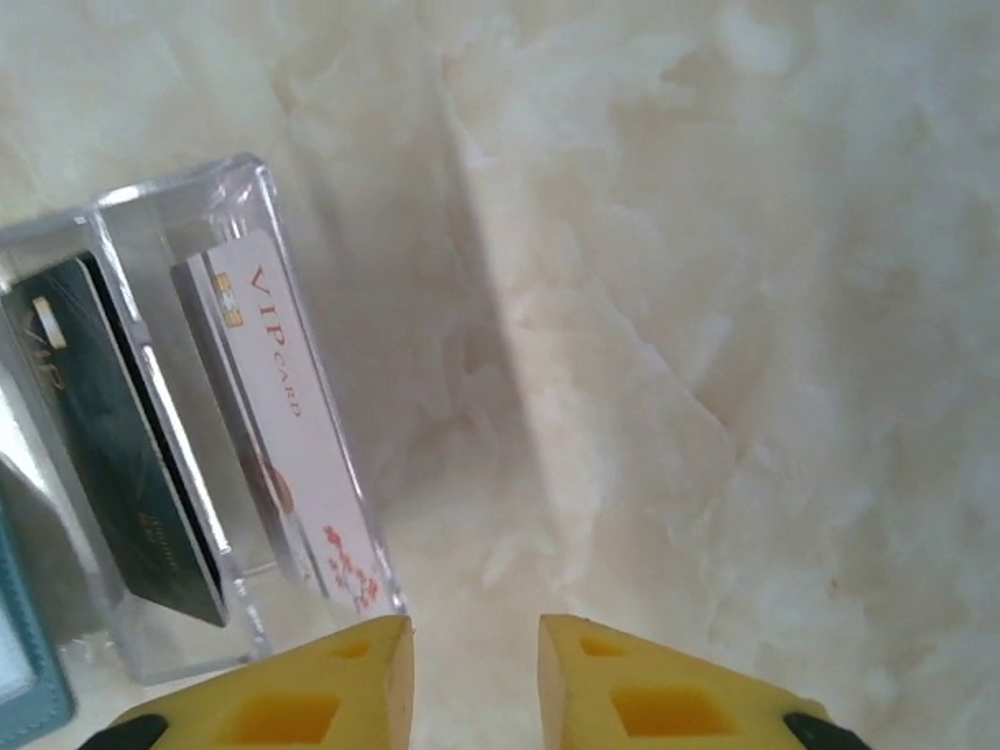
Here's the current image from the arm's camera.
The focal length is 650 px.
Which way must the card holder at <40, 708> move to be centred horizontally in the photo, right or left?
Answer: Right
If the gripper has to avoid the card holder at <40, 708>, which way should it move vertically in the image, up or down?
Answer: Up
Based on this camera view, which vertical direction (up or down) moves the gripper away from the dark card?
Answer: Down
The dark card: move left or right to align with the gripper?
Answer: Right
Would 6 centimeters of travel straight ahead put the fingertips further forward than the card holder at <40, 708>? Reply YES or NO.
Answer: YES
